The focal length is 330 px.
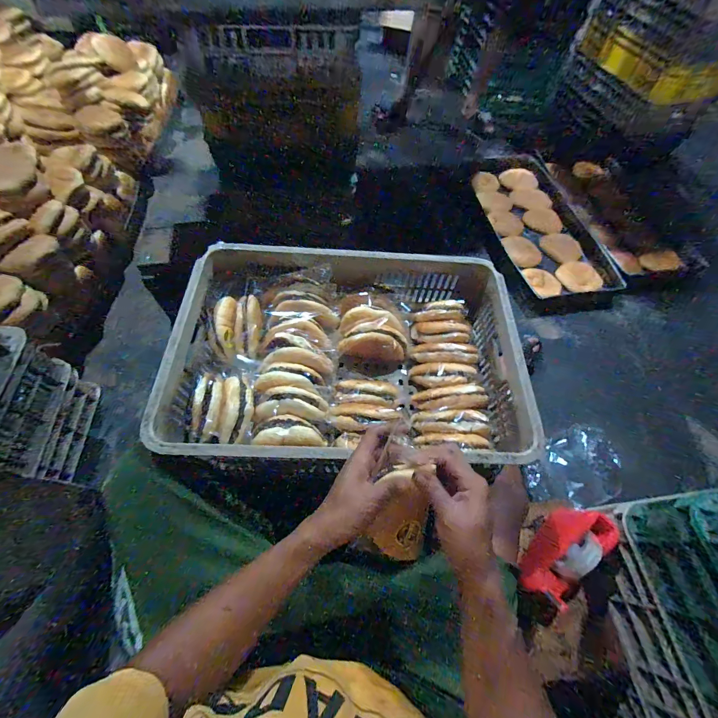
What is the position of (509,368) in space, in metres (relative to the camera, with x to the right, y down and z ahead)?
(0.273, 0.017, 0.601)

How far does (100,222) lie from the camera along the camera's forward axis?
1.04m

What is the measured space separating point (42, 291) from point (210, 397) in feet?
2.28

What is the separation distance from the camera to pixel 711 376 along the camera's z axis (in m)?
0.74

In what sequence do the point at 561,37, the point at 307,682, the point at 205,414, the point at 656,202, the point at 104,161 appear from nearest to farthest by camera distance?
the point at 307,682 < the point at 205,414 < the point at 104,161 < the point at 656,202 < the point at 561,37

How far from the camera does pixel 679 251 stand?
3.828ft

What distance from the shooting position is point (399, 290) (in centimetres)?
75.5

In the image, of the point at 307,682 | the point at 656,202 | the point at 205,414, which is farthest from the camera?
the point at 656,202

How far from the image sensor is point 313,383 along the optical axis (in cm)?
64.2

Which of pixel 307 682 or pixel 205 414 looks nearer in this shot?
pixel 307 682

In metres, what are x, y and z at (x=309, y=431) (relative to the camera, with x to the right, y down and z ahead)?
(-0.089, 0.129, 0.589)

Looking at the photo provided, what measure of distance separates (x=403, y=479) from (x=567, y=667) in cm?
56.1

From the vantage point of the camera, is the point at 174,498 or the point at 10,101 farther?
the point at 10,101

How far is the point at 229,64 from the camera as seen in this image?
0.75m

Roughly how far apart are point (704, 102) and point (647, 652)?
1.62 m

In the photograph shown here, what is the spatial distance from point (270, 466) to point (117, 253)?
1.03 m

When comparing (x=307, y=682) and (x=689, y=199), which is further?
(x=689, y=199)

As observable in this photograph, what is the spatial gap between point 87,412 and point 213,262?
55.8 cm

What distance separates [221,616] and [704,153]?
1.78 meters

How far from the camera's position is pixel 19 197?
0.88 m

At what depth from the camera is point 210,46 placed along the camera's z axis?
2.337 ft

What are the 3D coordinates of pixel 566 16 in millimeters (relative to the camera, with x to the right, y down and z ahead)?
(828, -1365, 1313)

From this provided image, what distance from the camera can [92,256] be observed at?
40.26 inches
